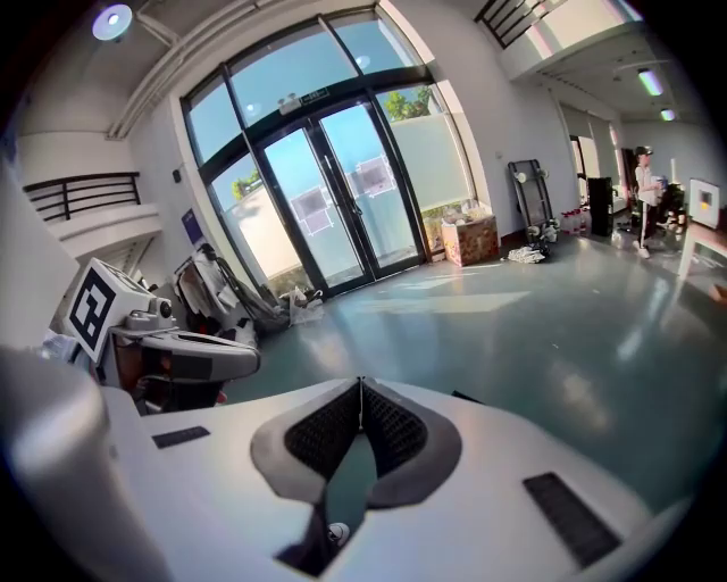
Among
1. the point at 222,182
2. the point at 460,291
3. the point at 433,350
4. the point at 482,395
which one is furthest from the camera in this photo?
the point at 222,182

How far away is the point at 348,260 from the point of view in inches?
94.70

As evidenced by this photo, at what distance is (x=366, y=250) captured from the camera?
2.322 meters

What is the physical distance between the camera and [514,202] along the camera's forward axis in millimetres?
1738

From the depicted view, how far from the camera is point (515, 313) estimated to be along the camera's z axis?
1018mm

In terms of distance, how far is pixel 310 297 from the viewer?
8.354 ft

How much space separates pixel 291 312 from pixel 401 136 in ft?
8.888

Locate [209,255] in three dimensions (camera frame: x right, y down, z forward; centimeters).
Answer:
(-193.3, -48.7, 173.0)

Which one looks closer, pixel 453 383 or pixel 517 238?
pixel 453 383

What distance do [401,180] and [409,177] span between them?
0.344 feet

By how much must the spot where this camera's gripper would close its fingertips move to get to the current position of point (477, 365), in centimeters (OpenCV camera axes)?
(67.3, 36.3, 74.0)

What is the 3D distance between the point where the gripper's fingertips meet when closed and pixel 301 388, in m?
1.381

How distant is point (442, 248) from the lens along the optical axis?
91.21 inches

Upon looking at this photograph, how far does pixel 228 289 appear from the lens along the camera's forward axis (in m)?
1.878

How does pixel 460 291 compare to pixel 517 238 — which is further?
pixel 517 238

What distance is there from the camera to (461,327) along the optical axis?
114.5 centimetres

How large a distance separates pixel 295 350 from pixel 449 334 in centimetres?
146.1

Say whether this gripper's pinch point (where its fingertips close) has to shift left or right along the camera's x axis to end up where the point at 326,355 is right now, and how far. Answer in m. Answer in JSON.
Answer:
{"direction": "left", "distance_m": 0.312}

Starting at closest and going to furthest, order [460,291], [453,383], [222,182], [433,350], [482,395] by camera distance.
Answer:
[482,395]
[453,383]
[433,350]
[460,291]
[222,182]

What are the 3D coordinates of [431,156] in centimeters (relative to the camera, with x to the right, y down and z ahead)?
(89.7, -179.8, 181.6)

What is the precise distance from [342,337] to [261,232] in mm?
1886

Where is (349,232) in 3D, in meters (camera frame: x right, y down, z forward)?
(-0.175, -0.810, 2.205)

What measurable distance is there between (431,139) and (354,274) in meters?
2.156

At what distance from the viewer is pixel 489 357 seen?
852 mm

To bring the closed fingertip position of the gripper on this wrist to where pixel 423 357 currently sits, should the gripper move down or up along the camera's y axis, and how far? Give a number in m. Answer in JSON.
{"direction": "down", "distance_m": 0.369}

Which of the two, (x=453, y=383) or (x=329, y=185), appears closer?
(x=453, y=383)

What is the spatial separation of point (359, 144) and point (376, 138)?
234 mm
